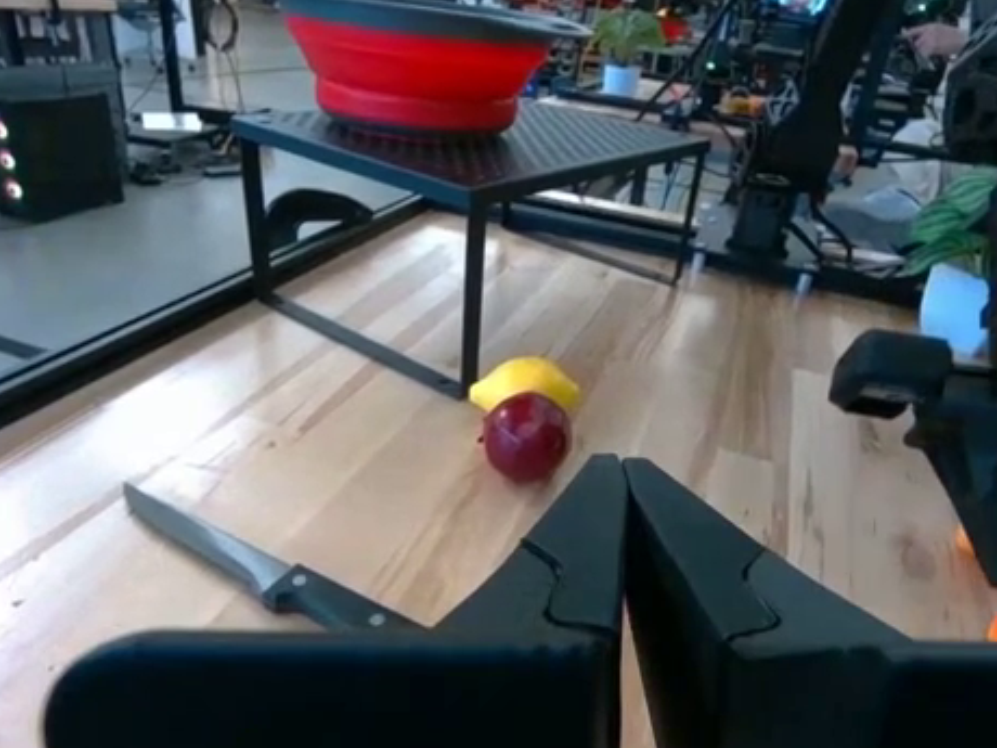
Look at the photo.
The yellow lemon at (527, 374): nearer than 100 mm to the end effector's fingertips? no
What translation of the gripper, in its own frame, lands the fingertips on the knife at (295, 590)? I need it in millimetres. left: 116, down: 124 and forward: 142
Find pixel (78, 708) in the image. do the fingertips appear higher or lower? higher
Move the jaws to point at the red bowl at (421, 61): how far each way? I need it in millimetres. left: 90 and up: 91
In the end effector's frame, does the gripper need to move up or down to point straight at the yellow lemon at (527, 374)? down
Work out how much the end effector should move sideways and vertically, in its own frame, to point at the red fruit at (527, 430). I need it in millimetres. left: 24 and down: 95
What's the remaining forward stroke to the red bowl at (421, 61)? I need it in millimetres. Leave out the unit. 364
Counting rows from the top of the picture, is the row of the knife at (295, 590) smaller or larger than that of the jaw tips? larger
